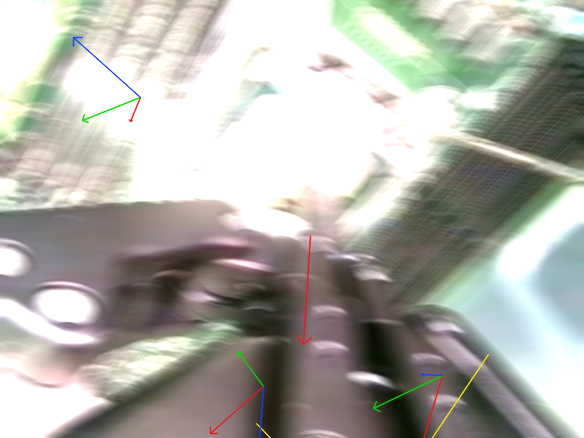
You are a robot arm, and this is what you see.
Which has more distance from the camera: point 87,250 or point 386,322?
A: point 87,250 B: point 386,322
B
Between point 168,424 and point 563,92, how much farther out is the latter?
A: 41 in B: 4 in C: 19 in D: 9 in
B
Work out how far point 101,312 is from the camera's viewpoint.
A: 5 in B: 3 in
B
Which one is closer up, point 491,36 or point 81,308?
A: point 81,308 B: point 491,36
A
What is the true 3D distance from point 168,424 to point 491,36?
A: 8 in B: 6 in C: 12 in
B
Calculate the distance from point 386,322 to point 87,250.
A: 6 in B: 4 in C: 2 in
C
